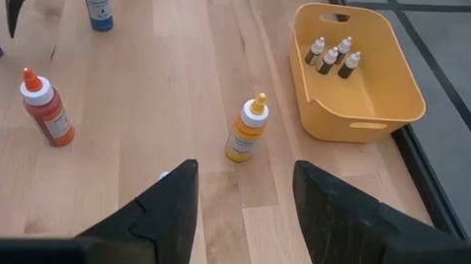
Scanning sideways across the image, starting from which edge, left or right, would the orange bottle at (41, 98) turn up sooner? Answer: left
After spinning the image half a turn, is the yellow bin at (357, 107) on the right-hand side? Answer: no
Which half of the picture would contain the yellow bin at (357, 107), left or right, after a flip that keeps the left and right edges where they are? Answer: right
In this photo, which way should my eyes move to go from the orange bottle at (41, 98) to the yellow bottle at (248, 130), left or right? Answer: right
